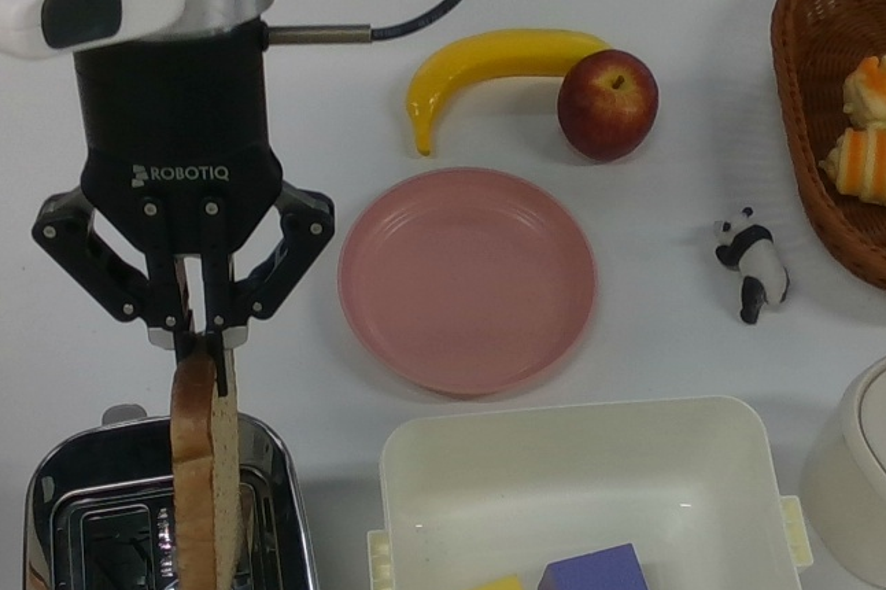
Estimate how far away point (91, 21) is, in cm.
42.2
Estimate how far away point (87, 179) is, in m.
0.51
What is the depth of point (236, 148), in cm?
49.0
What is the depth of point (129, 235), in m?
0.53
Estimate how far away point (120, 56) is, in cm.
45.8
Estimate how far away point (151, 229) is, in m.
0.52
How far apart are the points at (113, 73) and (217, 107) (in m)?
0.04
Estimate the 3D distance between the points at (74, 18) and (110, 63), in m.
0.04
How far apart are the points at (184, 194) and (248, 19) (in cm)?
7.7
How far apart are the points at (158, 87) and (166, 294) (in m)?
0.11
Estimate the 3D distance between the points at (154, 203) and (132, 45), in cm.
6.8
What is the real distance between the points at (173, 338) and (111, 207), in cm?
7.0
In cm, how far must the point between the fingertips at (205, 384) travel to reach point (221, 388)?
1.4
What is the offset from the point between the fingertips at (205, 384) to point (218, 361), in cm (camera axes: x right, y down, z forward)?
1.0, -1.1, -2.0
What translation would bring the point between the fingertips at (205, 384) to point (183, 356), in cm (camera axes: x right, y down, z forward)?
-0.6, -1.3, -2.3
